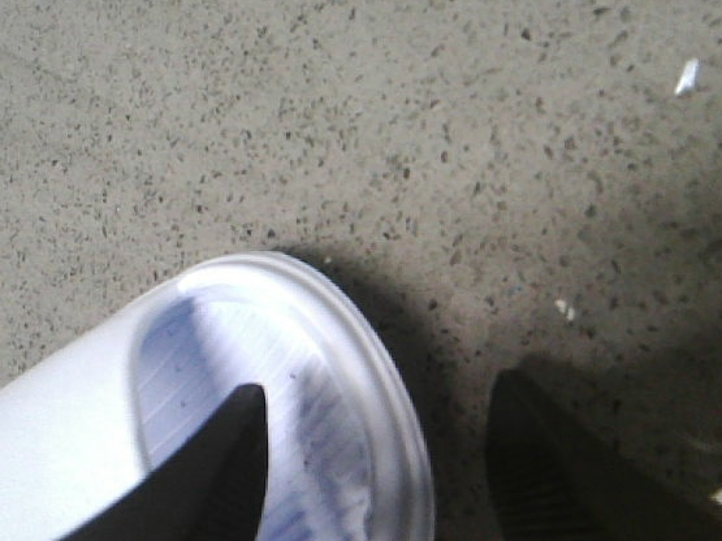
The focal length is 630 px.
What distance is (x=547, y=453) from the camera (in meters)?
0.085

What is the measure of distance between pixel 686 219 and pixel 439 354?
0.190 ft

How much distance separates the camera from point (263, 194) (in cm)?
18.4

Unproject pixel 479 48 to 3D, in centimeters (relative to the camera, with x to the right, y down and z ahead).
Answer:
(2.9, -5.4, 15.4)

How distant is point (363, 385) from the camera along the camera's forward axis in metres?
0.121

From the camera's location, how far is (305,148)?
0.179 metres

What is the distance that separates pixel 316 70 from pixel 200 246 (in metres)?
0.062

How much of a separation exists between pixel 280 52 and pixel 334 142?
1.59 inches

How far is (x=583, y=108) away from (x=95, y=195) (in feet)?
0.554

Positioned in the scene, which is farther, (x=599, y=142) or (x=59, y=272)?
(x=59, y=272)

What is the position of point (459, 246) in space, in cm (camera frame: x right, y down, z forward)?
(2.3, -0.6, 14.6)

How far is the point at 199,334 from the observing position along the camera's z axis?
0.159m

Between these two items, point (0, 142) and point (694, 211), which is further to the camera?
point (0, 142)

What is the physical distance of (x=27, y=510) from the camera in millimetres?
137

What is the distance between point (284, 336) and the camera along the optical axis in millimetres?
145

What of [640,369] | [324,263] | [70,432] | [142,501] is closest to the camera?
[142,501]

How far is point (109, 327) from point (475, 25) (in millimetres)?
116

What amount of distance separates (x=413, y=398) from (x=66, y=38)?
21.4 centimetres

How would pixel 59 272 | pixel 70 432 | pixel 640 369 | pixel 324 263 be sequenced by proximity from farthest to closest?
pixel 59 272 → pixel 324 263 → pixel 70 432 → pixel 640 369

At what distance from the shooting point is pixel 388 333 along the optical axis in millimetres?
152

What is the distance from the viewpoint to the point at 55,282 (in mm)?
230

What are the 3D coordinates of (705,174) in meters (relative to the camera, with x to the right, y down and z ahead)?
(0.066, -0.018, 0.121)
